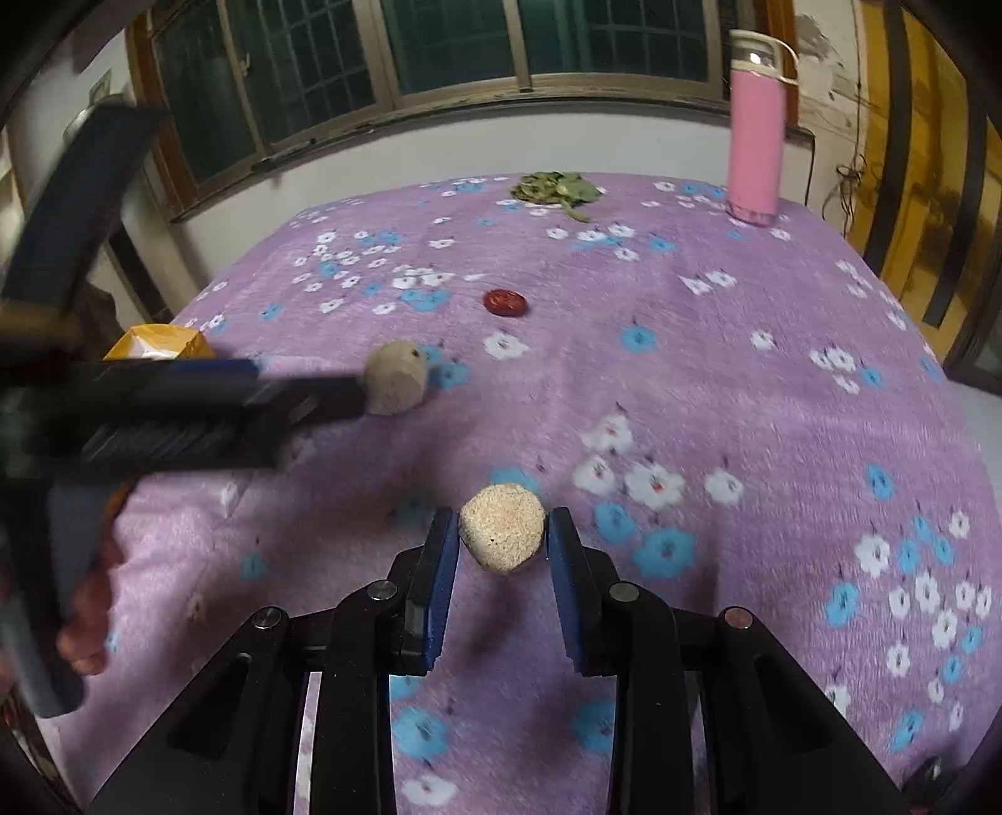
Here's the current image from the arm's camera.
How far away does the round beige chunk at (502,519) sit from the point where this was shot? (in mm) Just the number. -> 115
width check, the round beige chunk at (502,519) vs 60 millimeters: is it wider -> no
